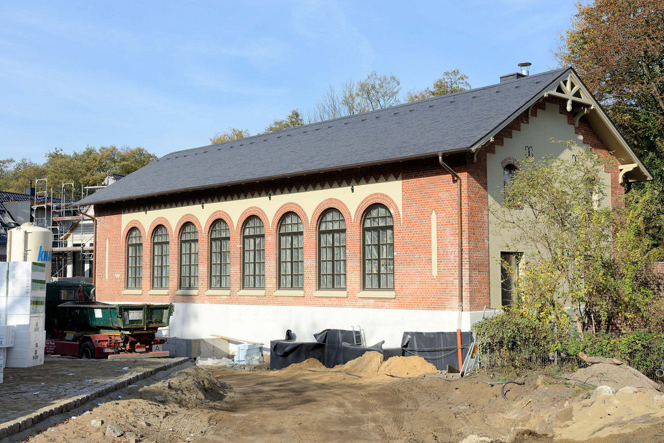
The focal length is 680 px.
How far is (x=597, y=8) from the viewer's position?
32.9 metres

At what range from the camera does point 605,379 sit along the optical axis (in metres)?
12.5

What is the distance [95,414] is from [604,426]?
7.50 meters

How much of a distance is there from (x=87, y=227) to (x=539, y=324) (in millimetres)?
50962

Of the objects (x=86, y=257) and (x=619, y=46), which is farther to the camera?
(x=86, y=257)

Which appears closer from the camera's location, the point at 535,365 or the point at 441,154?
the point at 535,365

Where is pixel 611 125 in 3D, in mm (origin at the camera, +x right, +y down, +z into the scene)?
(8989, -3083, 21828)

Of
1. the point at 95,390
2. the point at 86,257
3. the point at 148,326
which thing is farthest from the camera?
the point at 86,257

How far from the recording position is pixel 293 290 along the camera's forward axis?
72.6 ft

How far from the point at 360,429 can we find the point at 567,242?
6.90 metres

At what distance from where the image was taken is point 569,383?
1262 cm

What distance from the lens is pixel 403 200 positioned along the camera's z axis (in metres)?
19.2

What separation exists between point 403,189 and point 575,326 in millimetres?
5839

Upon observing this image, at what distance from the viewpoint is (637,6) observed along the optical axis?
3108cm

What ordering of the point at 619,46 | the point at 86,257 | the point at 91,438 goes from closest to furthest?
the point at 91,438 → the point at 619,46 → the point at 86,257

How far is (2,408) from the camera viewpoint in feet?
33.8

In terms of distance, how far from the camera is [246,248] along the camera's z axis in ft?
78.7

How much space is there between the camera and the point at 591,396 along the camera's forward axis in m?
11.7

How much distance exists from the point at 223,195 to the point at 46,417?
15.1 m

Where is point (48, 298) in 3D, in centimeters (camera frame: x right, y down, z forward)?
(-961, 260, 2308)

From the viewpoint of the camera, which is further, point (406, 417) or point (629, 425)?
point (406, 417)

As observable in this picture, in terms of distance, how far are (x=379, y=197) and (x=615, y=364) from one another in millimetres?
8714

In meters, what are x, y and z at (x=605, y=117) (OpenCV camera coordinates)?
(8.74, -3.32, 21.72)
